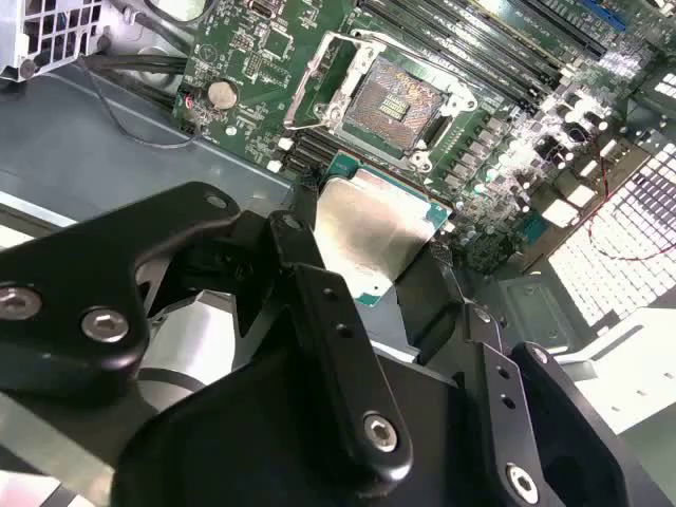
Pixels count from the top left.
What's the range from the camera to point [550, 196], in inches? Answer in a sentence.
It's roughly 12.6 inches from the lens.
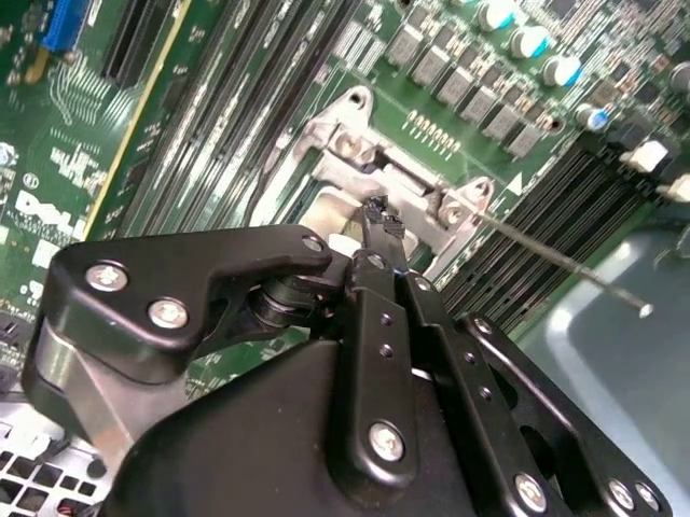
What's the range from the camera to point [18, 254], in inches? Answer in a sentence.
It's roughly 6.5 inches from the lens.
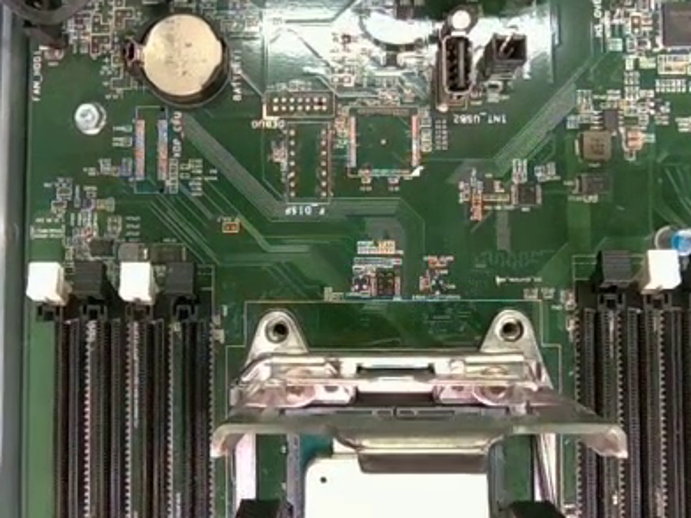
What's the range from the camera to point [330, 131], in inches? Answer in a sentence.
It's roughly 6.7 inches from the lens.
